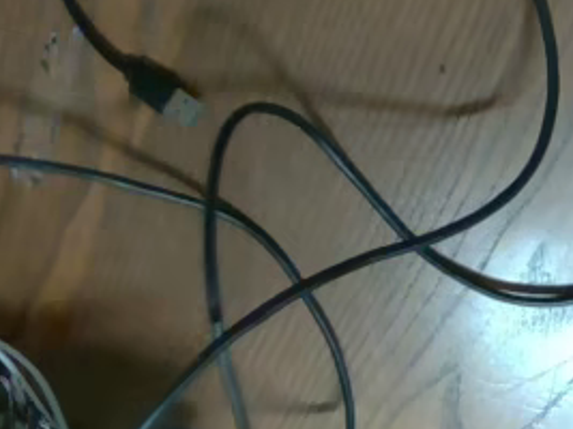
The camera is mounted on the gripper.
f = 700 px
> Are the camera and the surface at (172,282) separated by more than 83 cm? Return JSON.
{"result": false}
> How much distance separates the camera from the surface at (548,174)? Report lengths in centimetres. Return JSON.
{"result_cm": 28.7}
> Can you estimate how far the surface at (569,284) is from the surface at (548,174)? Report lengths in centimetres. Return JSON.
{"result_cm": 5.3}
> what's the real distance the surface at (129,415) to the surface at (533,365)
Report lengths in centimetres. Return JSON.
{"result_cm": 20.8}
